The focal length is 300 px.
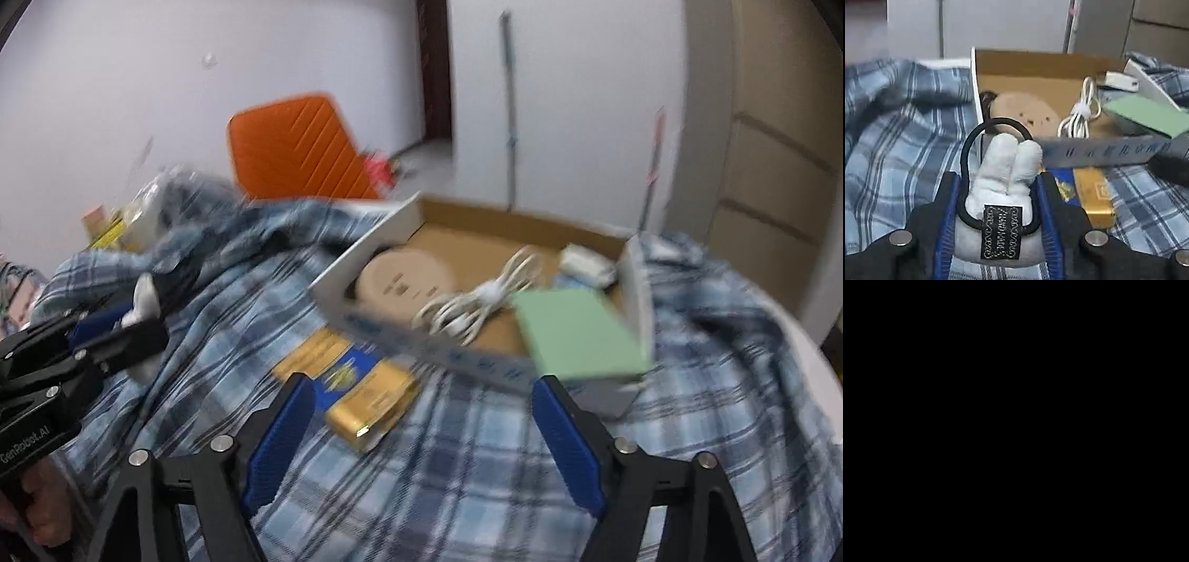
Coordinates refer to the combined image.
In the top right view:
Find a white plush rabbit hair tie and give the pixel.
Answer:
(1002, 189)

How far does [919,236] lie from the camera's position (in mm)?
79

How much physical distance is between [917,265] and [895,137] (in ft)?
0.745

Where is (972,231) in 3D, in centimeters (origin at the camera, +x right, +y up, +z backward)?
(-1.5, -3.2, -10.2)

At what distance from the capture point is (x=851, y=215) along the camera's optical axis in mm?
187

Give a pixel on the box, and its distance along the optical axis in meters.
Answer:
(1096, 154), 0.280 meters

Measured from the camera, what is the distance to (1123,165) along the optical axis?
301 mm

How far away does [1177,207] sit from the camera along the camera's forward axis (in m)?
0.258

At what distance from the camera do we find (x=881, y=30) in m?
2.636

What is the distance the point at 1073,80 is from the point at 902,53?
117.2cm

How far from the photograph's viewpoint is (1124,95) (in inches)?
14.40

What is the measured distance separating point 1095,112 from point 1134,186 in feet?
0.409

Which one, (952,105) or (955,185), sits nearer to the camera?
(955,185)

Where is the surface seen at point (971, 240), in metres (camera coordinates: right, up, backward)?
(-0.016, -0.035, -0.101)

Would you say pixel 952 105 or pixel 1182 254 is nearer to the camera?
pixel 1182 254

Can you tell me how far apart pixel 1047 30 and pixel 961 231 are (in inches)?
58.97

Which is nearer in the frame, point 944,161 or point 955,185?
point 955,185

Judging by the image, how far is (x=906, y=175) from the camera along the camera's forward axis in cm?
24.4

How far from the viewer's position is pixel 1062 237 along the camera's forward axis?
82 mm
